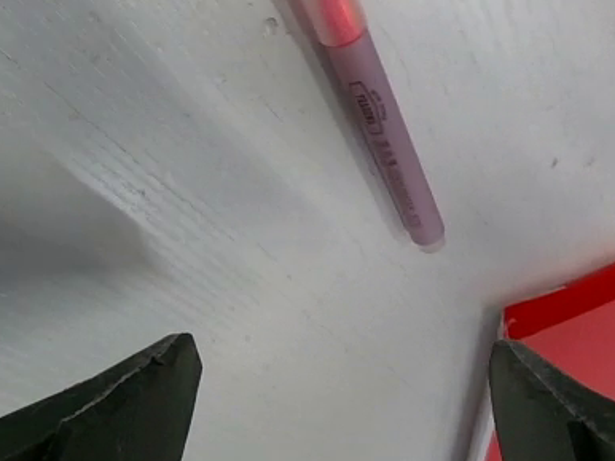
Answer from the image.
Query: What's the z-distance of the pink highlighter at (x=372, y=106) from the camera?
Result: 0.159 meters
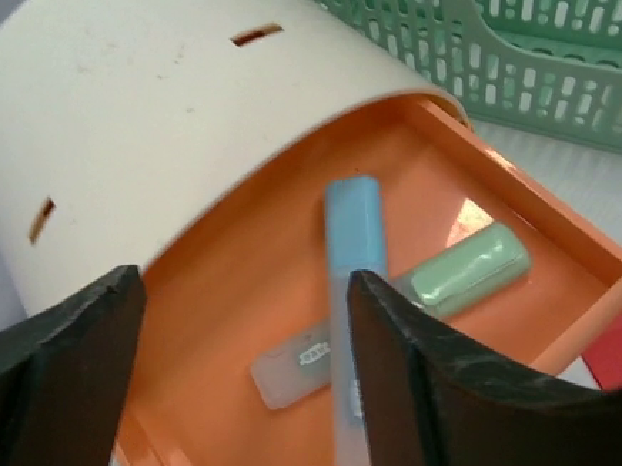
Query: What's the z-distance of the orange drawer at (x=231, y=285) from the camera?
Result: 0.247 meters
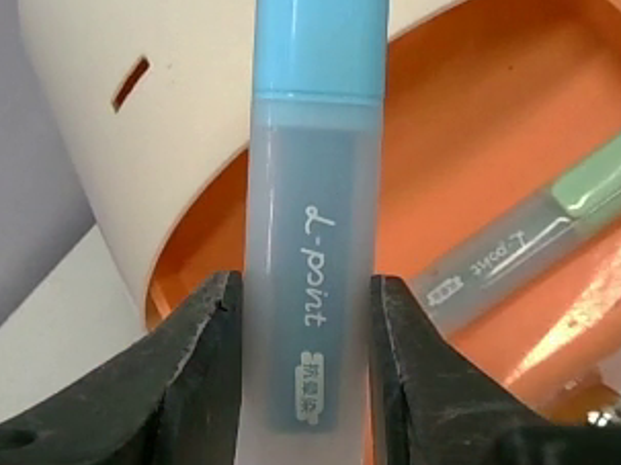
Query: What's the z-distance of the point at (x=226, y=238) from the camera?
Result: 0.304 meters
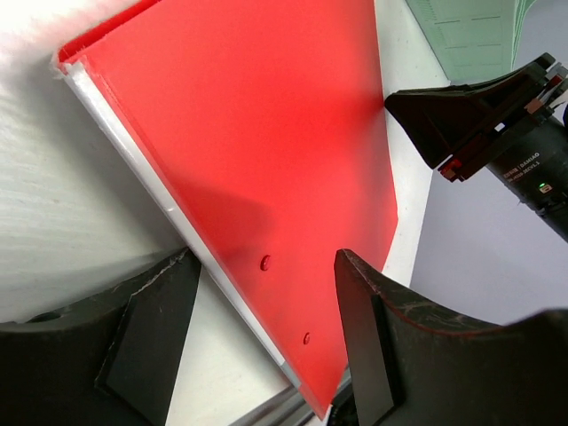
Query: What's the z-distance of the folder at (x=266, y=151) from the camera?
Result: 0.168 meters
